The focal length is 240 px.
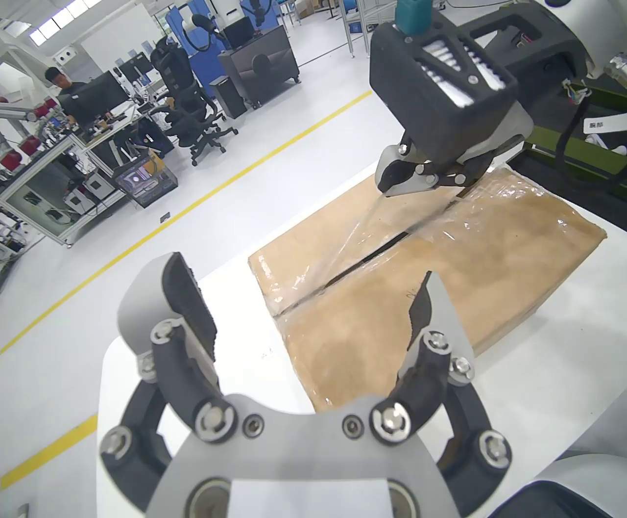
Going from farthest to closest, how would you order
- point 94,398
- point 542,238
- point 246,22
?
point 246,22, point 94,398, point 542,238

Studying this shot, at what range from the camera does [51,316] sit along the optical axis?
77.96 inches

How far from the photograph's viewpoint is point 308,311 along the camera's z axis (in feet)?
0.809

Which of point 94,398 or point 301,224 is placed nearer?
point 301,224

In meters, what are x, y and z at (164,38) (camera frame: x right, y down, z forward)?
(-1.473, -2.351, 2.256)

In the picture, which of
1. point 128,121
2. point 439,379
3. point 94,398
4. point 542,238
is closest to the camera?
point 439,379

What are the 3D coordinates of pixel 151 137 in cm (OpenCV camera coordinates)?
(-235.4, -190.7, 344.9)

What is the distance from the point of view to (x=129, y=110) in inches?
106.43

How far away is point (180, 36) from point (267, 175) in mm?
3316

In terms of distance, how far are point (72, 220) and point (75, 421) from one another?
99.49 inches

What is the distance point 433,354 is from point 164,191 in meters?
3.092

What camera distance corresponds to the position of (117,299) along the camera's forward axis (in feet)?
5.713

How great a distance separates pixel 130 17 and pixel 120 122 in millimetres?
3407

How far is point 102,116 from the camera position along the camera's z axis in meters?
2.658

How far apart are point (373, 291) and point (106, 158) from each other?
11.275 ft

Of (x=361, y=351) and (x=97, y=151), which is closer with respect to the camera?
(x=361, y=351)

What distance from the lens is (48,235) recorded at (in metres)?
2.576

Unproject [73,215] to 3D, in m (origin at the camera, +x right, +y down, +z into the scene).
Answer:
(-2.807, -0.560, 2.664)

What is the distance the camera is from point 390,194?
239 millimetres

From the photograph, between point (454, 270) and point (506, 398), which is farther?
point (506, 398)

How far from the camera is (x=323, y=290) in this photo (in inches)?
10.05

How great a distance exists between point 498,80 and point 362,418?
0.453 feet

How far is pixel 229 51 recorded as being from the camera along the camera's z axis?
2963mm
